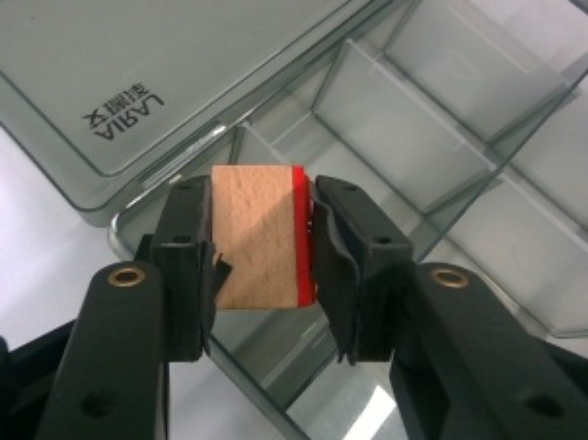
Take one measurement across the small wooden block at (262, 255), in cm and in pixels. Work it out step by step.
True size ≈ 3.2 cm
Opposite edges: (261, 167), (264, 309)
Apparent size = √((264 − 261)² + (309 − 167)²) = 142 px
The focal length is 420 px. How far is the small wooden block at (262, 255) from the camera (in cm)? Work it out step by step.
Distance from the camera = focal length × true size ÷ apparent size = 420 × 3.2 ÷ 142 = 9.5 cm
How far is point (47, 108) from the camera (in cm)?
15.1
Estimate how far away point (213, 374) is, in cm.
13.8
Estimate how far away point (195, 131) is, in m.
0.130
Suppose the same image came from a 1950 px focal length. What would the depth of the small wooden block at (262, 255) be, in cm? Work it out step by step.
Distance from the camera = focal length × true size ÷ apparent size = 1950 × 3.2 ÷ 142 = 43.9 cm
